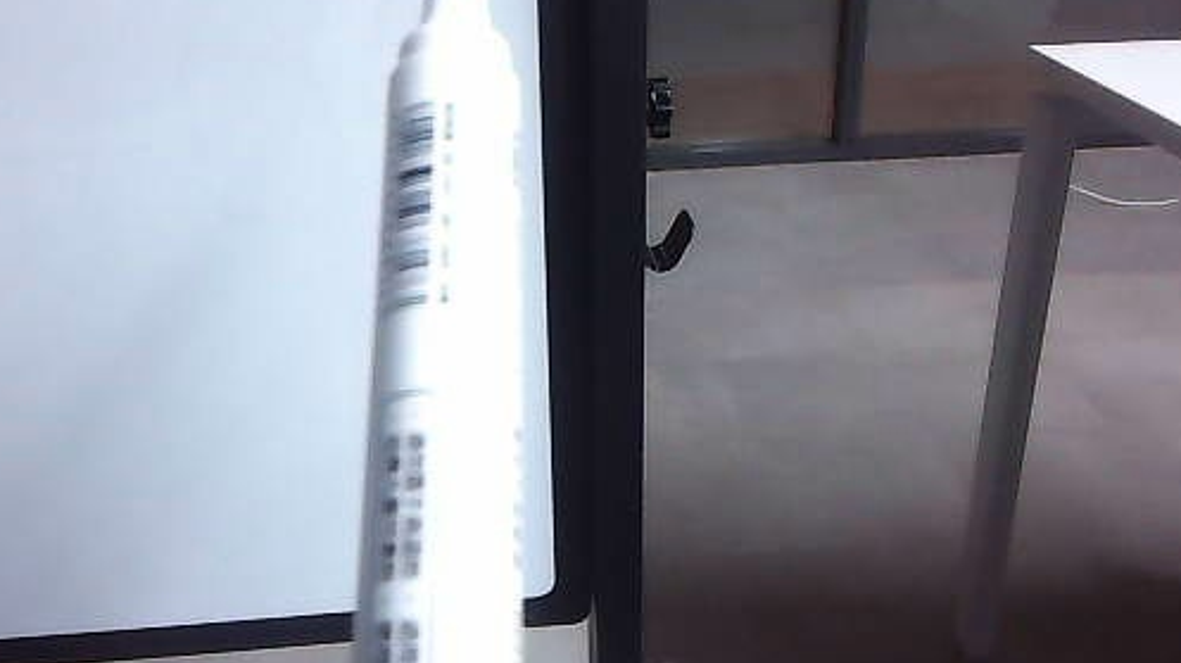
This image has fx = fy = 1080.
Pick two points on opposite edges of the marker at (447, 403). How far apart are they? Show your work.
Real size ≈ 1.5 cm
Endpoints: (373, 399), (521, 407)
Size in pixels = √((521 - 373)² + (407 - 399)²) = 148 px
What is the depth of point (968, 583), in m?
1.391
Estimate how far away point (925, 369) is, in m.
2.062
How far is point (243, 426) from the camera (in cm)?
44.0
